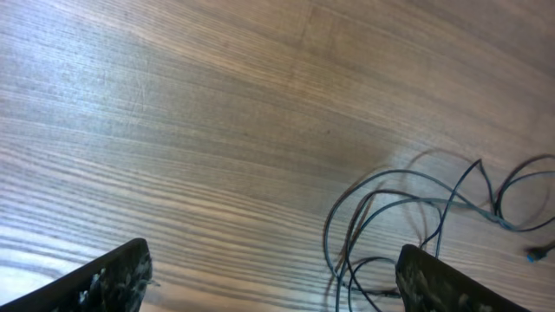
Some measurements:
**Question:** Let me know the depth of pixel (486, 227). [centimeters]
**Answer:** Around 40.8 cm.

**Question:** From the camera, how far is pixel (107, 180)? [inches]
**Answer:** Close to 10.6 in.

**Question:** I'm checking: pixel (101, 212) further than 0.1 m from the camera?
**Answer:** yes

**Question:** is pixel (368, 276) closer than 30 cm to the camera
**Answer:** no

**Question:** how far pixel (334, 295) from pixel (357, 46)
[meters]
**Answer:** That's roughly 0.305 m.

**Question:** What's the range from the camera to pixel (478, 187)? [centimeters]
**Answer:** It's about 39.6 cm away.

